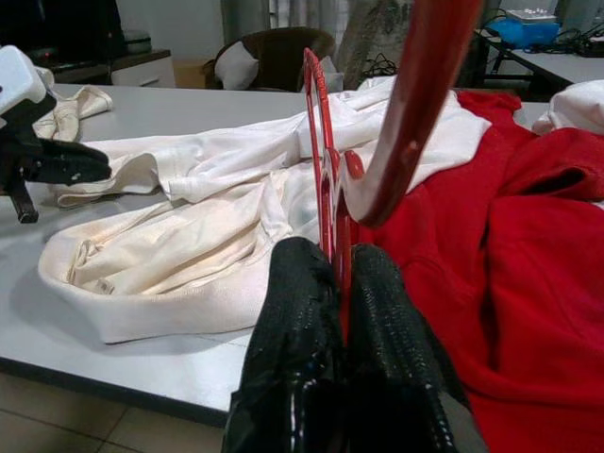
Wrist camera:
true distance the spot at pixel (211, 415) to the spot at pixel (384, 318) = 170 mm.
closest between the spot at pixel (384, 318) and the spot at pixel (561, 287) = The spot at pixel (384, 318).
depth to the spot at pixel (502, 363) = 183 mm.
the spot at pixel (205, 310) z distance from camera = 229 mm.
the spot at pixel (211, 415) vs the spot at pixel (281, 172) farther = The spot at pixel (281, 172).
